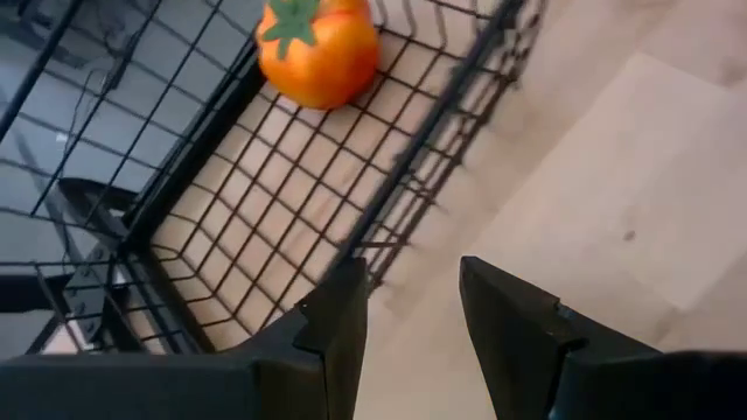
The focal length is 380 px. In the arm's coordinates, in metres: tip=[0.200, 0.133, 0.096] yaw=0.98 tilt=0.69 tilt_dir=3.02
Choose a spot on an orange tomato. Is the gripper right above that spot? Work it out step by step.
Orange tomato: at (318, 35)
Where the gripper would land: (465, 296)
Offset right in the picture ≈ -0.066 m
Offset up in the picture ≈ 0.143 m
Picture right, in the arm's axes = (cos(yaw), sin(yaw)) = (cos(0.98), sin(0.98)) = (0.557, 0.830)
Picture up, in the arm's axes = (-sin(yaw), cos(yaw)) = (-0.830, 0.557)
Move = offset right · picture right + offset up · picture up = -0.066 · (0.557, 0.830) + 0.143 · (-0.830, 0.557) = (-0.155, 0.025) m
Goal = tip + move = (0.200, 0.133) + (-0.155, 0.025) = (0.045, 0.158) m
Length of the move = √((-0.155)² + 0.025²) = 0.157 m
Lined up (within 0.02 m)? 0.157 ≥ 0.02, so no
